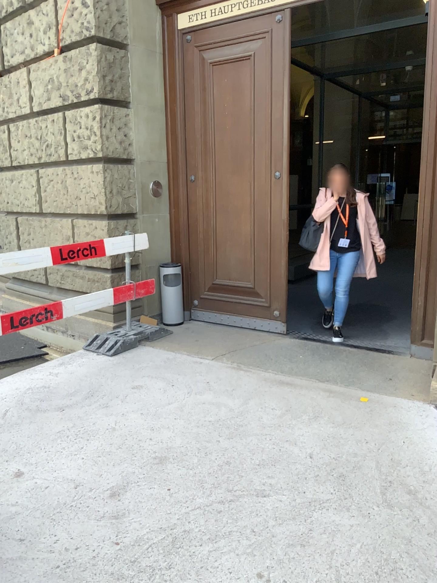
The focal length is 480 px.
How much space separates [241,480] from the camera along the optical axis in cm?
242

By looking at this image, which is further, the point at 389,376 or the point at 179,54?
the point at 179,54

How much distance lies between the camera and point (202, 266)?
4.99 m

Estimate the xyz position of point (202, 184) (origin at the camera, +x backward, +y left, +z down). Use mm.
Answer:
(-4797, 167, -1042)

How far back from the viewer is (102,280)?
4.72m

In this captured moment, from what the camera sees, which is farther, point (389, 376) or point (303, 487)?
point (389, 376)

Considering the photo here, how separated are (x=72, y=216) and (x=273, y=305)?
2.11 meters

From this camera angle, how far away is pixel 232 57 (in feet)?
14.4

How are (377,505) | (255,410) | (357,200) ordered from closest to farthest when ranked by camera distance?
(377,505), (255,410), (357,200)

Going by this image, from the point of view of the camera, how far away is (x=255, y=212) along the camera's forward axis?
450 cm

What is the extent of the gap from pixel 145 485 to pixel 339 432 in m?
1.14

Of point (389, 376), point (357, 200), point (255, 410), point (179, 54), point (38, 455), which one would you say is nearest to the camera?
point (38, 455)

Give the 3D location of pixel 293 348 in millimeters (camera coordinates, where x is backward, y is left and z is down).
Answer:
(-4180, -640, 506)

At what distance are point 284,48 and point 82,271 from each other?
274 cm

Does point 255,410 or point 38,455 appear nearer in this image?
point 38,455

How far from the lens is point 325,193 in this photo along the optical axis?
4.40 metres

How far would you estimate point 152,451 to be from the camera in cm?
269

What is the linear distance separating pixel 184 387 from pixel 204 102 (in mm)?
2736

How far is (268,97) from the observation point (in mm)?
4258

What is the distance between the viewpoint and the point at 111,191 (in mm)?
4562

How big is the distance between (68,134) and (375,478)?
3860 mm

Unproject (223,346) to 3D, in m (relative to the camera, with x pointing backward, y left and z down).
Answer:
(-4.29, -0.03, 0.50)

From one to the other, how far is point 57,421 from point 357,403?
1.92m
